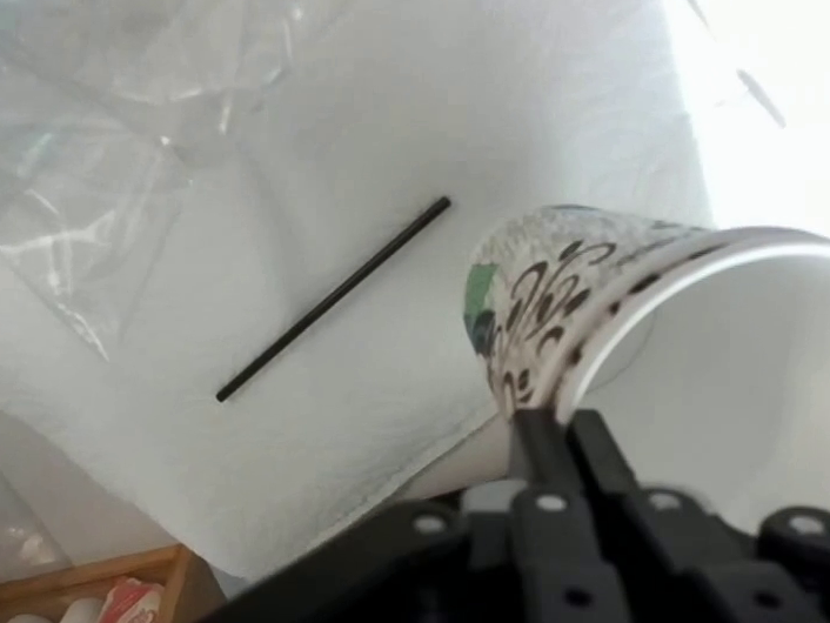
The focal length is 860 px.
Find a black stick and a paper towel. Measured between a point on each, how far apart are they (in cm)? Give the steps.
Black stick: pixel (430, 214), depth ≈ 30.6 cm
Paper towel: pixel (514, 85), depth ≈ 28.4 cm
Difference across the image ≈ 4.7 cm
Depth difference = 30.6 - 28.4 = 2.2 cm
Straight-line distance = sqrt(difference across the image^2 + depth difference^2) = sqrt(4.7^2 + 2.2^2) = 5.2 cm
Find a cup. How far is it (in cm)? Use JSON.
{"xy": [781, 428], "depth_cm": 21.3}
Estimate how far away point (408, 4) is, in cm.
27.2
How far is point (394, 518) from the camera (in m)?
0.120
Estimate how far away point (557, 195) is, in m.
0.303
